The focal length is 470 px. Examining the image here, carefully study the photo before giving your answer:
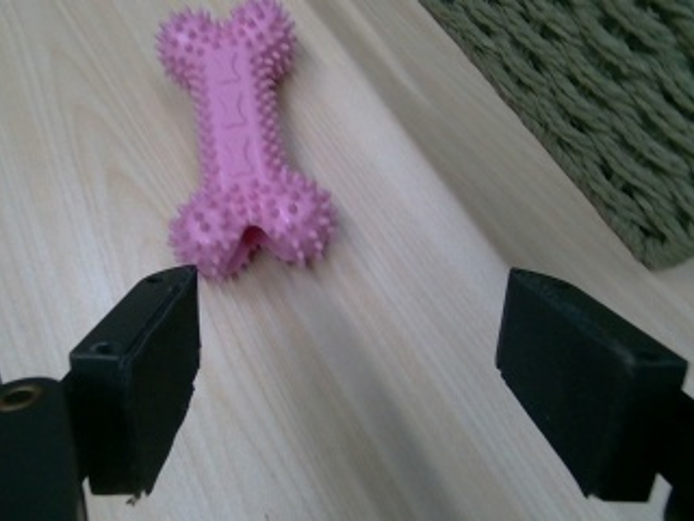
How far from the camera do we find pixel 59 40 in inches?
8.69

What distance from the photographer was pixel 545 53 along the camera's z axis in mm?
170

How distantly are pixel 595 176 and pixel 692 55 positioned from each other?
0.05 metres

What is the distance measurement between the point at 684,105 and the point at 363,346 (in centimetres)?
11.7

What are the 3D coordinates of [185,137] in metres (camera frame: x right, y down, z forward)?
(-0.071, -0.054, 0.200)

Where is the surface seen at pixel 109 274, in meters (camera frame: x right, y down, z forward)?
(-0.094, 0.006, 0.178)

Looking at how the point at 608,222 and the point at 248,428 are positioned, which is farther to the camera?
the point at 608,222

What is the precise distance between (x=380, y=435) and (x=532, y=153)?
124 millimetres

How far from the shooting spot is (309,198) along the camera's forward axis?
0.16 metres

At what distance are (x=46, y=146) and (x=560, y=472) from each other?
0.24 meters

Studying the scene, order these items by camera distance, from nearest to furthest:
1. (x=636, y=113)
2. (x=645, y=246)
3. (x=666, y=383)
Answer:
(x=666, y=383) < (x=636, y=113) < (x=645, y=246)

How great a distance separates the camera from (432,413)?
161mm

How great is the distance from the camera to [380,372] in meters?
0.17

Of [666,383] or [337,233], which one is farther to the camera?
[337,233]

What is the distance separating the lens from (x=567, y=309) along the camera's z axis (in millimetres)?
84

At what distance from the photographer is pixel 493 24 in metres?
0.19

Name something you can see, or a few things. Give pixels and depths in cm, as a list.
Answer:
- basket [645, 120]: 15.1 cm
- bone [243, 140]: 16.7 cm

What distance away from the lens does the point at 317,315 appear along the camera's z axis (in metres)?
0.17
